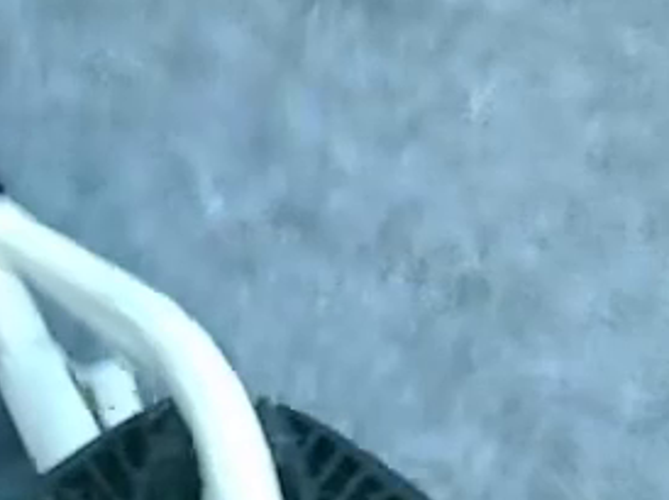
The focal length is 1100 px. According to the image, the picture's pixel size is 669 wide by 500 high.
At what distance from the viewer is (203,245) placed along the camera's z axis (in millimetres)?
154

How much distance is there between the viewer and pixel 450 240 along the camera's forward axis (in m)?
0.160

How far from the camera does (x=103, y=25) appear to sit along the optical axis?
15.9cm

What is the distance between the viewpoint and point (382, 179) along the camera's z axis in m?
0.160

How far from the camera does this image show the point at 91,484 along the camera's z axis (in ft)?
0.360

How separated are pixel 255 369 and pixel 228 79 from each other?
1.68 inches

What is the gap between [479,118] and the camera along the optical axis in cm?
16.5

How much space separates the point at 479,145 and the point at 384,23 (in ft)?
0.077

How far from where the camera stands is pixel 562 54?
0.557 ft

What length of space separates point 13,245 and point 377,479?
49 mm

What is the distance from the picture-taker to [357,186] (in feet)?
0.523

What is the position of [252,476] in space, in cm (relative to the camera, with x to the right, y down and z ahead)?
(-0.8, 2.3, 11.1)

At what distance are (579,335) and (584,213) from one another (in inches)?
0.72

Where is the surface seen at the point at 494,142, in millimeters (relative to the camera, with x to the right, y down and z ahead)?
(24, -16, 165)

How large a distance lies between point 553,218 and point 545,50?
27mm

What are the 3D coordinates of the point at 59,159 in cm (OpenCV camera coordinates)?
(-3.9, -1.3, 15.3)

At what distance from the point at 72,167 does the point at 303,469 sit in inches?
2.44

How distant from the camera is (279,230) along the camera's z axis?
6.14 inches
